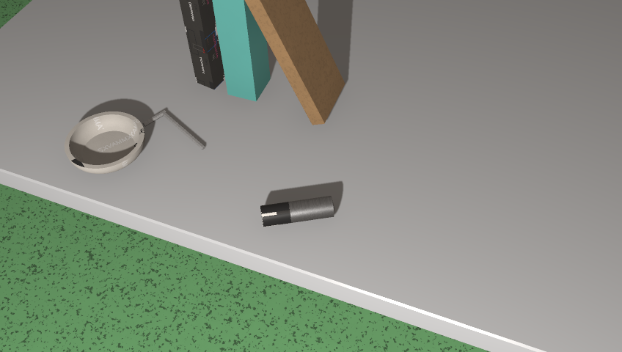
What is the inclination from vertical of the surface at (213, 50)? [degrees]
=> 0
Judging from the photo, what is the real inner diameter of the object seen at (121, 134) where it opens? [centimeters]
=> 7
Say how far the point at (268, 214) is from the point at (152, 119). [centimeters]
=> 20
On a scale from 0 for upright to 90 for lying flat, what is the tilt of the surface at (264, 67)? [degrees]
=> 0
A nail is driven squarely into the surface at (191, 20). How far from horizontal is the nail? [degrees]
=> 0
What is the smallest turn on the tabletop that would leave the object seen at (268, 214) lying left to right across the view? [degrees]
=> 9
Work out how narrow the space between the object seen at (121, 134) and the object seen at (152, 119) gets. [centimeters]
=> 1
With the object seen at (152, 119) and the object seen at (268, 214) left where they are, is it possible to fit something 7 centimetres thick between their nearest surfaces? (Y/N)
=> Y
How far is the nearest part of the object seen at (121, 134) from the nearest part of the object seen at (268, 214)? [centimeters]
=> 15
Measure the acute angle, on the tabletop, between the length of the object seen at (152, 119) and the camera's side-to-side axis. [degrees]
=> 47
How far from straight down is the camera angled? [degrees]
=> 41
